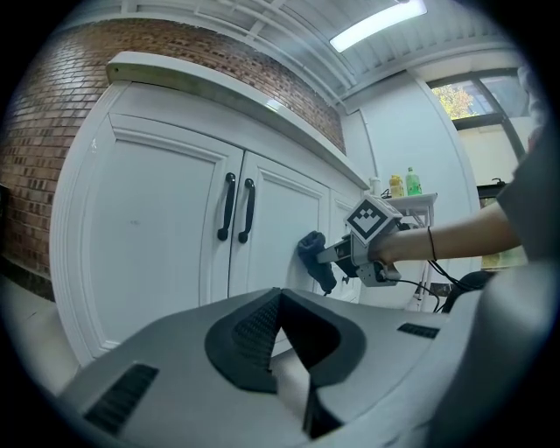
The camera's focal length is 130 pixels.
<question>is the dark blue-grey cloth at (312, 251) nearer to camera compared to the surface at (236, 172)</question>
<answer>no</answer>
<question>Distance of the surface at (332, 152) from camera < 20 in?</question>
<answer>yes</answer>
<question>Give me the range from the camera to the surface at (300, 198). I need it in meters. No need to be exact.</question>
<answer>0.35 m</answer>
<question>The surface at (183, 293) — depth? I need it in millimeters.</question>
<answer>180 mm</answer>
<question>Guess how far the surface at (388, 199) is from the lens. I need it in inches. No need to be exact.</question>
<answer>28 in</answer>
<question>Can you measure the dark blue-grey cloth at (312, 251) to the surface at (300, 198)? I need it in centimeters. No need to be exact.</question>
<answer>15 cm</answer>
